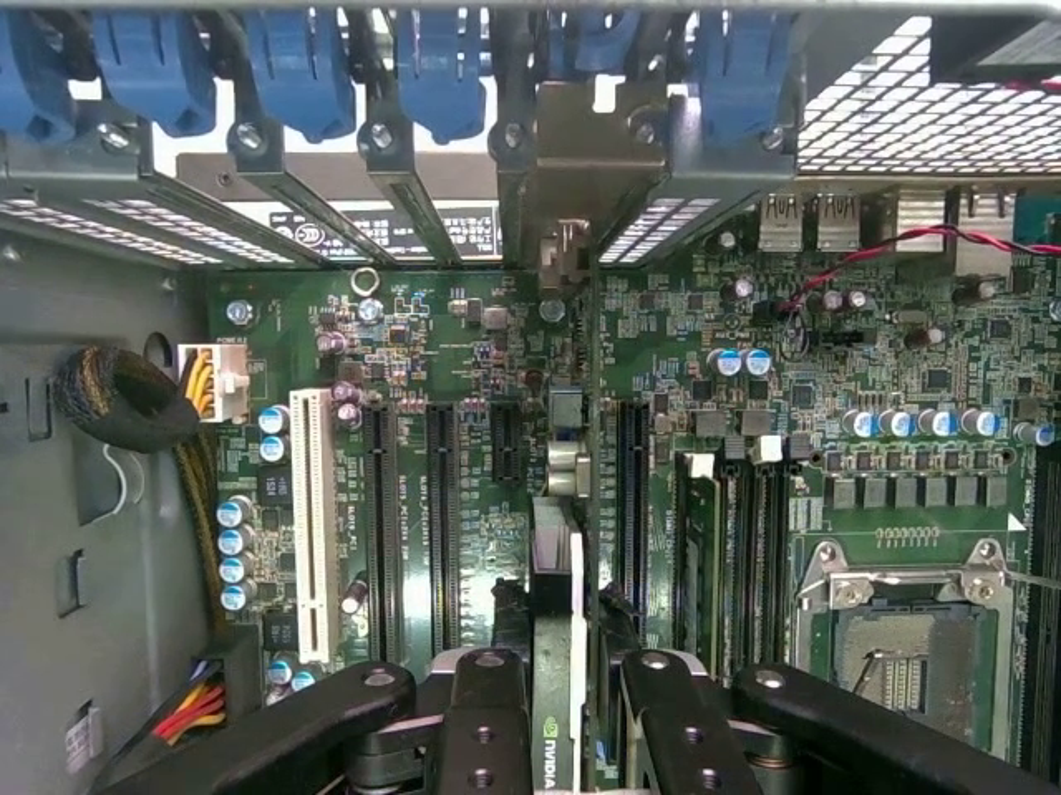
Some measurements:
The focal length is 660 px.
I'd like the distance from the camera to the white connector strip near 310,404. No need to be exact.
Answer: 20 cm
Tell me how long the white connector strip near 310,404 is, end to end. No need to be exact.
Answer: 9 cm
In the actual world, the green motherboard near 841,555 is how far from the white connector strip near 310,404? No need to be exact.
Answer: 18 cm
How far from the camera would you say the green motherboard near 841,555 is? No need to be exact.
Answer: 22 cm
Does the white connector strip near 310,404 measure less than 2.6 cm from side to side?
Answer: Yes
